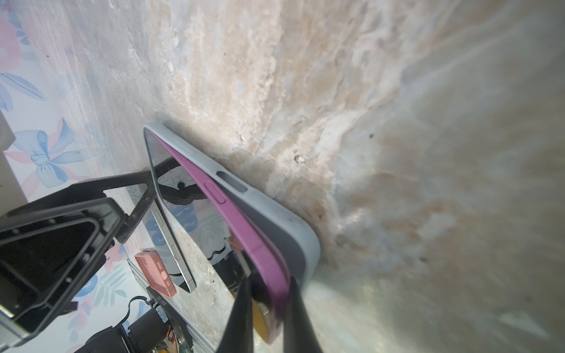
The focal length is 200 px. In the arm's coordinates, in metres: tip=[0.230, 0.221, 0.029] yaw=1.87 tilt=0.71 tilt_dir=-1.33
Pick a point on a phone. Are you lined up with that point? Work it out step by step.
Phone: at (257, 244)
Going straight down, the gripper lands at: (288, 264)
Error right in the picture ≈ -0.002 m
Error up in the picture ≈ 0.028 m
Picture right, in the arm's axes = (cos(yaw), sin(yaw)) = (cos(1.87), sin(1.87)) = (-0.295, 0.956)
Picture up, in the arm's axes = (-sin(yaw), cos(yaw)) = (-0.956, -0.295)
Move = error right × picture right + error up × picture up = -0.002 × (-0.295, 0.956) + 0.028 × (-0.956, -0.295) = (-0.026, -0.010) m
Goal = tip + move = (0.230, 0.221) + (-0.026, -0.010) = (0.204, 0.211) m
Length of the move = √((-0.026)² + (-0.010)²) = 0.028 m
Lined up (within 0.02 m)? 0.028 ≥ 0.02, so no
